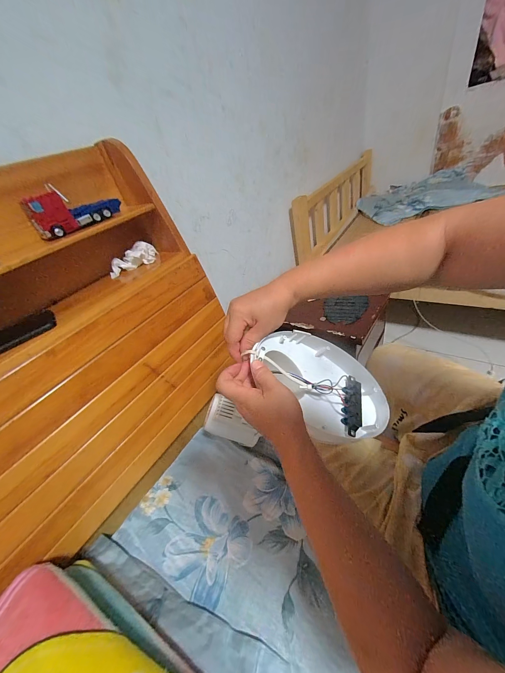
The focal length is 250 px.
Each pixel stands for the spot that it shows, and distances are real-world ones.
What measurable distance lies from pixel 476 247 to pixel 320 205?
1128mm

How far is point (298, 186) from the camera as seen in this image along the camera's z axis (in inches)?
43.46

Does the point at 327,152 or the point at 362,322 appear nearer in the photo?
the point at 362,322

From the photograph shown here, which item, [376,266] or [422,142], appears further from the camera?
[422,142]

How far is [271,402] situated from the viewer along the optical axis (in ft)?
0.898

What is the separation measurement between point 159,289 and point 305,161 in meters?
1.018

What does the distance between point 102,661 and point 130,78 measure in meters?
1.004

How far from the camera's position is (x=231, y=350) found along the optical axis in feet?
1.106

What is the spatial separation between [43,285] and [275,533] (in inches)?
27.38

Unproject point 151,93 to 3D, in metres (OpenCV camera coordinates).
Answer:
(-0.239, -0.577, 0.590)

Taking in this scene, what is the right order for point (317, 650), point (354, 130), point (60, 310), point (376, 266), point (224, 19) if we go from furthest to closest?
point (354, 130) → point (224, 19) → point (60, 310) → point (317, 650) → point (376, 266)

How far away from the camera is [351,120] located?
4.395ft

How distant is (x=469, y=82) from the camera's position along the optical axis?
1.242 meters

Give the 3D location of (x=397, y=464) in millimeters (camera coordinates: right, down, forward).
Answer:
(218, 193, 375)

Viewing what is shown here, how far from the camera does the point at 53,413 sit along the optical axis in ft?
1.347

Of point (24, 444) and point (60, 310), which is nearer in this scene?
point (24, 444)

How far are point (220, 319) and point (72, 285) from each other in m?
0.340

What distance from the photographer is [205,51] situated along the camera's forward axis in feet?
2.339

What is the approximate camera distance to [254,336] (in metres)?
0.338

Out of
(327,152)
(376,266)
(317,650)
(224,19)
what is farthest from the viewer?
(327,152)

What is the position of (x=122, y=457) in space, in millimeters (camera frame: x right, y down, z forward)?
(-269, 251, 514)

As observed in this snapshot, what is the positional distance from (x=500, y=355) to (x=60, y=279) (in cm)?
156.5

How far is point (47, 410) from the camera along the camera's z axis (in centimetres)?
40.5
